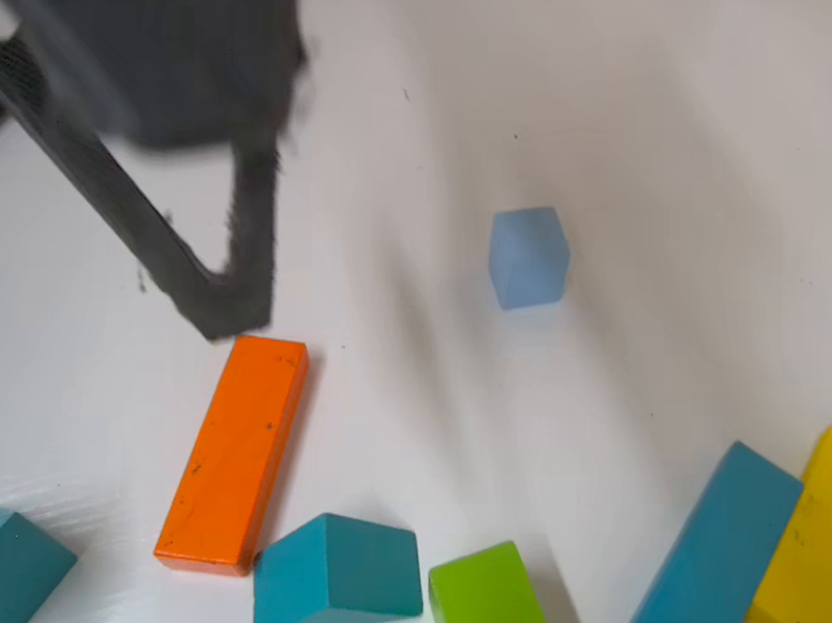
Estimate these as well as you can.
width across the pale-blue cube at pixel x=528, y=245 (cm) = 3.6
